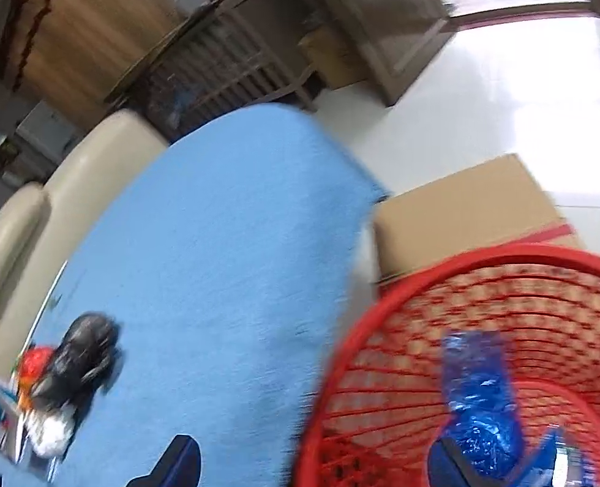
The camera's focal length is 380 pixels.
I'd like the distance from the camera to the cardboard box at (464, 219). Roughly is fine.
0.40 m
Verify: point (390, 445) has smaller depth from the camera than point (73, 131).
yes
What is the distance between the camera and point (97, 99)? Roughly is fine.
3.45 m
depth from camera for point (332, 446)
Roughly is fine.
0.20 m
